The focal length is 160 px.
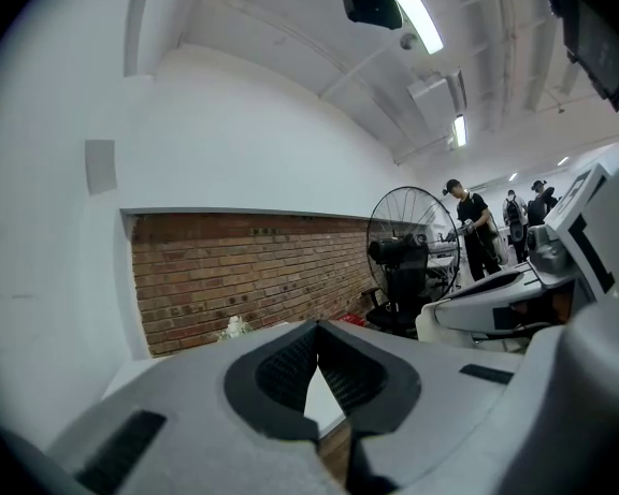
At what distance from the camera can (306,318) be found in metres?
1.182

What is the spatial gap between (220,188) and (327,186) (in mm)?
912

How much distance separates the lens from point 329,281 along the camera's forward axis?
4.583ft

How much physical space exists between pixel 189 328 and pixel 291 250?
828mm

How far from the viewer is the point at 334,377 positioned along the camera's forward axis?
0.263ft

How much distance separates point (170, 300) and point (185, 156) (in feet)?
2.554

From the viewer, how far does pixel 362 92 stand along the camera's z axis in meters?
1.693

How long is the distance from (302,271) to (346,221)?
806 millimetres

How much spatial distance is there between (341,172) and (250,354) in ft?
5.901

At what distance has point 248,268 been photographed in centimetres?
99.5

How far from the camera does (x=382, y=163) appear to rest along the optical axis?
2527 millimetres

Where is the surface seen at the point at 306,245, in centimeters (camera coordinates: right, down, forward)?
(-2.2, -1.8, 132.2)

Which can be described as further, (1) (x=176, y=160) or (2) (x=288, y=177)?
(2) (x=288, y=177)

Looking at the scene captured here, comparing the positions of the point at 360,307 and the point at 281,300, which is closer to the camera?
the point at 281,300

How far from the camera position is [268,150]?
1056 millimetres

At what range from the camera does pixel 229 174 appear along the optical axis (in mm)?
857

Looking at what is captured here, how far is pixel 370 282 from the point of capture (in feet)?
5.833

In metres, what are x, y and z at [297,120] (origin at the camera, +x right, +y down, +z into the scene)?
(-0.128, -1.231, 1.324)

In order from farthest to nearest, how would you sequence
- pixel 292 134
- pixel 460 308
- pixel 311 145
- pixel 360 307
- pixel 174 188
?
pixel 360 307 > pixel 311 145 > pixel 292 134 > pixel 174 188 > pixel 460 308

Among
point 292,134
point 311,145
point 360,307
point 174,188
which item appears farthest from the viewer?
point 360,307

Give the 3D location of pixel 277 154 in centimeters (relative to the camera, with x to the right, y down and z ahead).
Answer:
(-24.3, -70.4, 110.7)

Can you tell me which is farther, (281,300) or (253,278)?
(281,300)

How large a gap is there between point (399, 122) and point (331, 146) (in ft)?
6.694
